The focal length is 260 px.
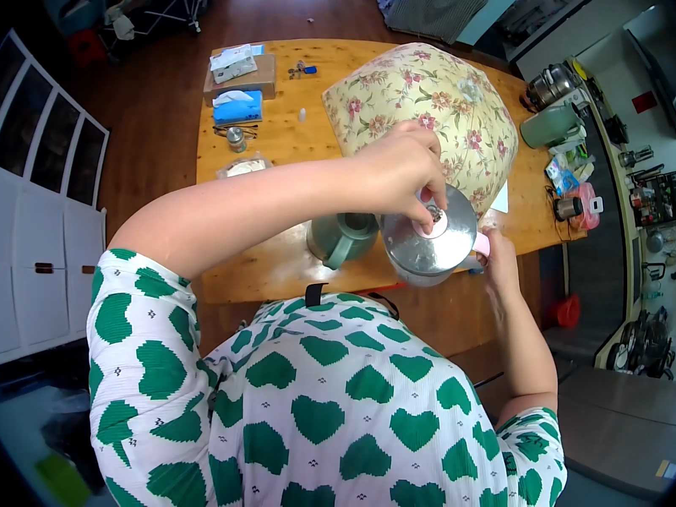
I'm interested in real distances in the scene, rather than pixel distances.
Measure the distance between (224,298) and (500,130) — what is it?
0.913 m

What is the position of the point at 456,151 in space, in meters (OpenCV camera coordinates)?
(0.298, -0.256, 0.577)

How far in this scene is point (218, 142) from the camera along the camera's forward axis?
26.37 inches

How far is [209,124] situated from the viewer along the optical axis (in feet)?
2.167

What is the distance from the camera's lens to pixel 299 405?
193 millimetres

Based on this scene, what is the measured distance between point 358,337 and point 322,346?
2.76 inches

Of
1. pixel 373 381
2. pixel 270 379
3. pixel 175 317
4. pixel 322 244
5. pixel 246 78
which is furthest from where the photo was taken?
pixel 246 78

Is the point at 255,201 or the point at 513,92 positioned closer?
the point at 255,201

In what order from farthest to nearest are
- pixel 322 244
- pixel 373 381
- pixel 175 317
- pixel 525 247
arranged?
pixel 525 247 > pixel 322 244 > pixel 373 381 > pixel 175 317

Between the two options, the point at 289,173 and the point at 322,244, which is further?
the point at 322,244

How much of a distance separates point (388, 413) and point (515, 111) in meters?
1.310

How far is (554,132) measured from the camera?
781 millimetres

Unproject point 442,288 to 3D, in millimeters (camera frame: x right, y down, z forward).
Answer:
(659, 230, 1563)

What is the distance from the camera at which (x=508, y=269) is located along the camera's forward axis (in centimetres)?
33.3

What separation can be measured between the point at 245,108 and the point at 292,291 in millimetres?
534

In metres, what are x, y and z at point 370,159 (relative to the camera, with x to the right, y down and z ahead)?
(0.030, -0.088, 0.232)

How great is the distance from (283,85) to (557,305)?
2610 millimetres

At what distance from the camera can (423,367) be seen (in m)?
0.267

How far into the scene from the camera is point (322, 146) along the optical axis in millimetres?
719

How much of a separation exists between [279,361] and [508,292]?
33.0 cm

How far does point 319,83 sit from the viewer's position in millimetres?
742

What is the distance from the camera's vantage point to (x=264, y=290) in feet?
2.235

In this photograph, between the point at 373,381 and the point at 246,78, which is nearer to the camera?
the point at 373,381
